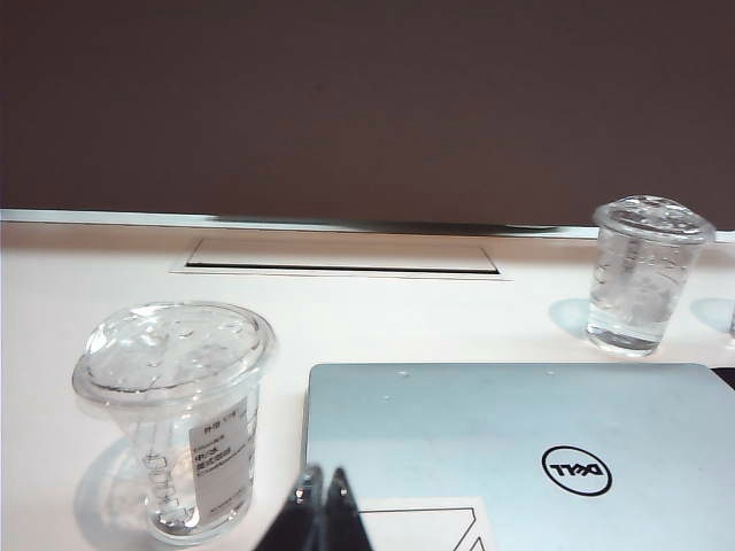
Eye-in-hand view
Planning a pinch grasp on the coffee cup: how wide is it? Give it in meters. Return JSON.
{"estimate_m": 0.084}
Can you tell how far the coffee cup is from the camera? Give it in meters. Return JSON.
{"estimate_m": 0.226}
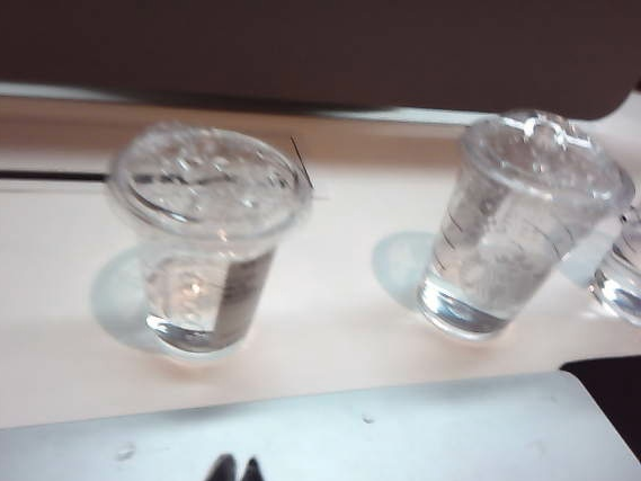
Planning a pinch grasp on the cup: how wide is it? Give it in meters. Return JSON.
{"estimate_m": 0.081}
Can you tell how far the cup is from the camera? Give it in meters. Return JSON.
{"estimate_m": 0.221}
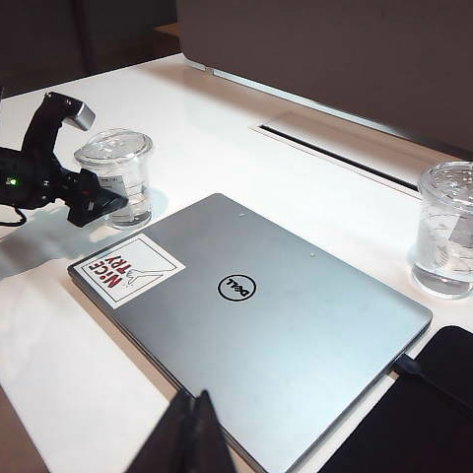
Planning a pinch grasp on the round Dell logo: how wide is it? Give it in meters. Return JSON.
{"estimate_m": 0.039}
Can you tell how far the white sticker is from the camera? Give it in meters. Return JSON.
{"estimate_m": 0.499}
